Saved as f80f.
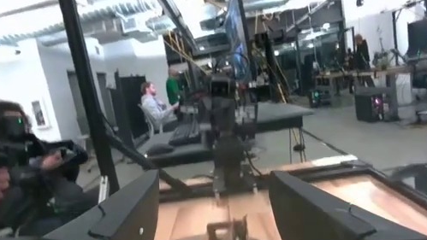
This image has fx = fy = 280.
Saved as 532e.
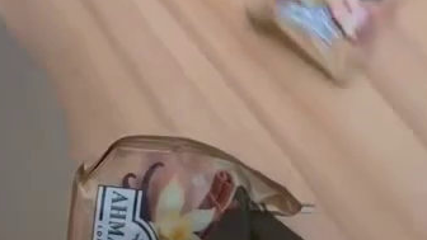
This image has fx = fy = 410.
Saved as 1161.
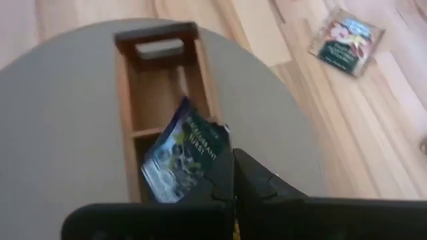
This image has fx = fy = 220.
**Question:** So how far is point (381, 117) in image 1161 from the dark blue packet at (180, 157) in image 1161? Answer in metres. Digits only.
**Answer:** 0.2

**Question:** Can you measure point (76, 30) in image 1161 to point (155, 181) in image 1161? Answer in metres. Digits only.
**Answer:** 0.2

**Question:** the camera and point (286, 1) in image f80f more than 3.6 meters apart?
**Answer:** yes

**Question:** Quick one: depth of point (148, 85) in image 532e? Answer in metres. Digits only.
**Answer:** 0.2

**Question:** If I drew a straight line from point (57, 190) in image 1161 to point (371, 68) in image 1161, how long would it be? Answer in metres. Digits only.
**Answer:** 0.4

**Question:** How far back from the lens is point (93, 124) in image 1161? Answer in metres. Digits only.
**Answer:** 0.2

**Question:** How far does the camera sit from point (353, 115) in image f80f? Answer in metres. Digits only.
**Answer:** 5.7

